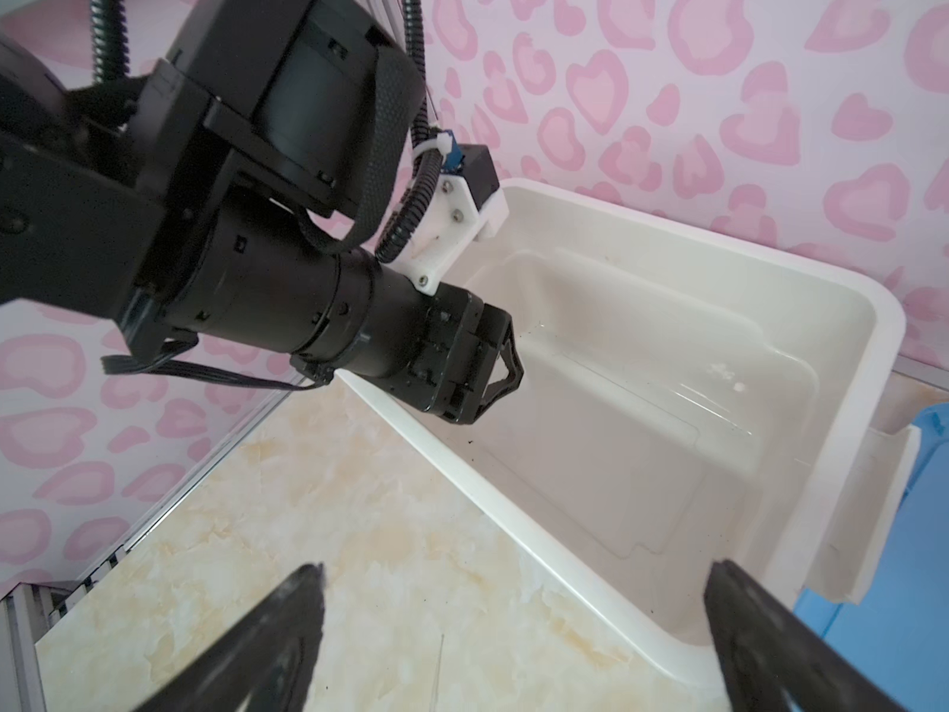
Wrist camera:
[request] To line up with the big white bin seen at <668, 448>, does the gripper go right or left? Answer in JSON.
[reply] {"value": "right"}
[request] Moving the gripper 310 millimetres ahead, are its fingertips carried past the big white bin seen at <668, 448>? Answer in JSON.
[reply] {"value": true}
